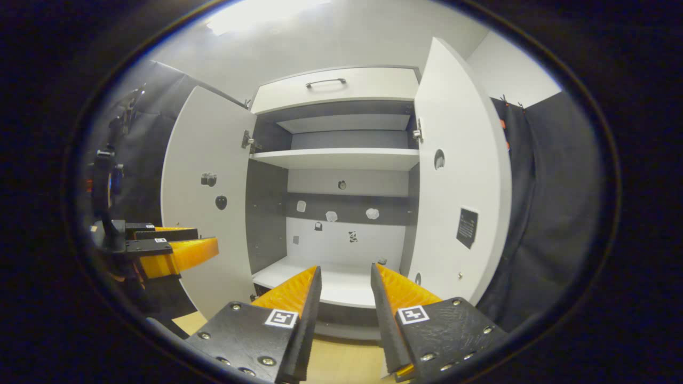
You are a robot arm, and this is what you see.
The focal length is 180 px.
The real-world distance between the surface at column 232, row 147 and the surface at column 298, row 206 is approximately forty-one centimetres.
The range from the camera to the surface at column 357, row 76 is thirty-five centimetres.
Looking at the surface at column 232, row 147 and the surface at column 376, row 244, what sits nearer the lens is the surface at column 232, row 147.
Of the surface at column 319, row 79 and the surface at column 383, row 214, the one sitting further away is the surface at column 383, row 214.
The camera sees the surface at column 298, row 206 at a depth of seventy-one centimetres.
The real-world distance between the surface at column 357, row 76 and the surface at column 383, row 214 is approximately fifty-six centimetres.
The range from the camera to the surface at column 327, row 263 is seventy centimetres.
